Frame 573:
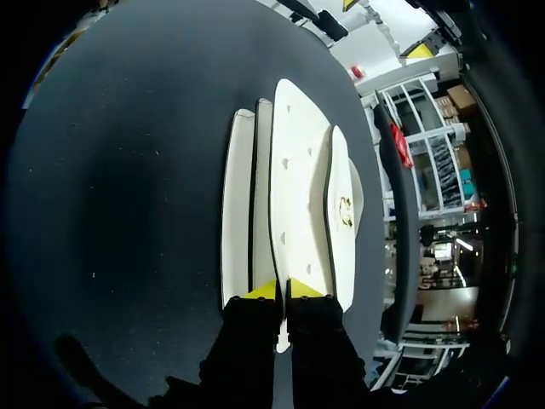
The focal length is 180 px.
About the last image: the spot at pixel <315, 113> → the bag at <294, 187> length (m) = 0.082
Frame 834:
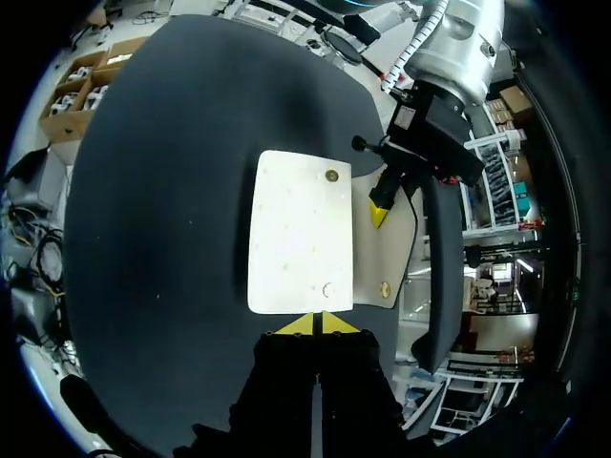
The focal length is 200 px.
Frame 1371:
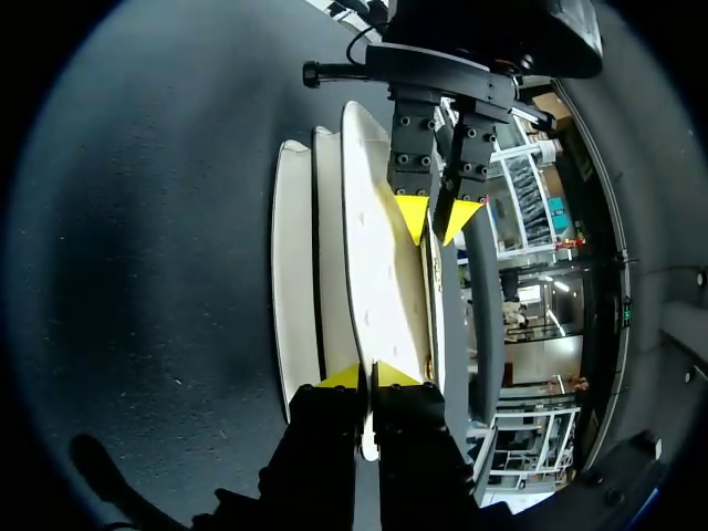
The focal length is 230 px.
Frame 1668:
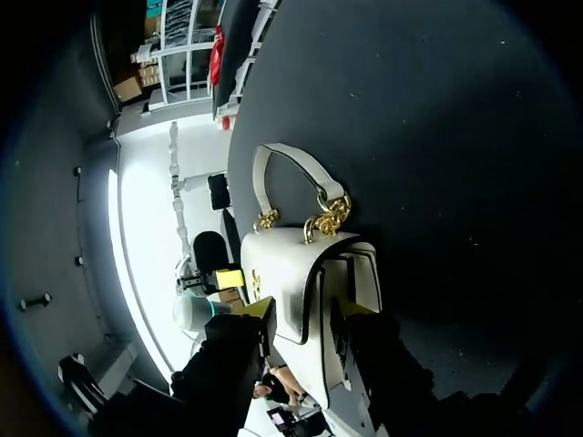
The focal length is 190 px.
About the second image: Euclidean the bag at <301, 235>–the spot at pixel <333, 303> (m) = 0.092
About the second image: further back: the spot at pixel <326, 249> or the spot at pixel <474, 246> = spot at pixel <474, 246>
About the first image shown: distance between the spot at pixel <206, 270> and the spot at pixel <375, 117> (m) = 1.253
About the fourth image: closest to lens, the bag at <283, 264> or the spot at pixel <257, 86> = bag at <283, 264>
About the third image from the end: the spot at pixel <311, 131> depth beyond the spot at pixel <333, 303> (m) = 0.132
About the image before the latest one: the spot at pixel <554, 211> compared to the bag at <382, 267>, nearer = bag at <382, 267>
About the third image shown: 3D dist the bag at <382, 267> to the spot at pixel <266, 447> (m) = 0.129
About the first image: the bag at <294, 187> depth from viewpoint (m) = 0.115
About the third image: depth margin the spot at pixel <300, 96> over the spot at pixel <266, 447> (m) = 0.062
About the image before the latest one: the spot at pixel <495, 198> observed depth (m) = 2.664
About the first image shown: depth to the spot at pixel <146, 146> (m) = 0.101
